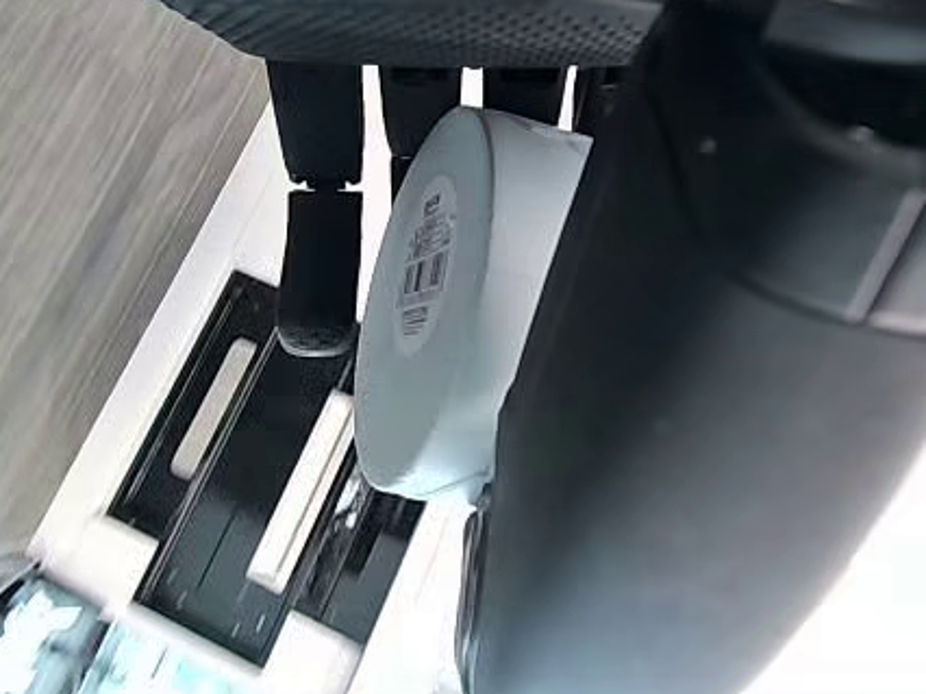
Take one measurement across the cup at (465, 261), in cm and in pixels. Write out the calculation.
Actual size: about 6.4 cm
Opposite edges: (396, 494), (509, 114)
Size in the image = sqrt((509 - 396)^2 + (494 - 114)^2) = 396 px
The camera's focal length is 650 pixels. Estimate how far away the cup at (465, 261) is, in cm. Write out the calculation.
Depth = focal length * actual size / size in the image = 650 * 6.4 / 396 = 10.5 cm
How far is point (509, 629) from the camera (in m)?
0.076
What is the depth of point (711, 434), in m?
0.053
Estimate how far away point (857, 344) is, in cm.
4.8
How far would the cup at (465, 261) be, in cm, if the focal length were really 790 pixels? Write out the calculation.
Depth = focal length * actual size / size in the image = 790 * 6.4 / 396 = 12.8 cm
